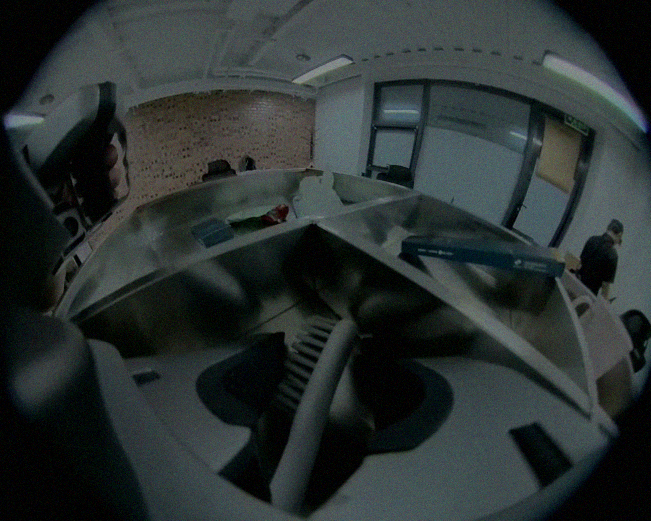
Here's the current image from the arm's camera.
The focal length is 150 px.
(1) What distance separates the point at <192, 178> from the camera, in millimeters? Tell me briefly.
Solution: Depth: 2194 millimeters.
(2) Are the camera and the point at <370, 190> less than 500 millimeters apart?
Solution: yep
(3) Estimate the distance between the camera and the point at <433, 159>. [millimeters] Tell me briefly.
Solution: Looks like 1942 millimeters.
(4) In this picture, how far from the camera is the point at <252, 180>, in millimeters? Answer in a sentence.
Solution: The camera is 358 millimeters from the point at <252, 180>.
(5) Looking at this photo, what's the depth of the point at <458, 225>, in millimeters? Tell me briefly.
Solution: 200 millimeters.
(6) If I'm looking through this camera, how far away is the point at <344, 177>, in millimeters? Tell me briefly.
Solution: About 337 millimeters.
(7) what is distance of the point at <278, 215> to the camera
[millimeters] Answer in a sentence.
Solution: It's 295 millimeters away.
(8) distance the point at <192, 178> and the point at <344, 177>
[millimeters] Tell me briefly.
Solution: ~3421 millimeters
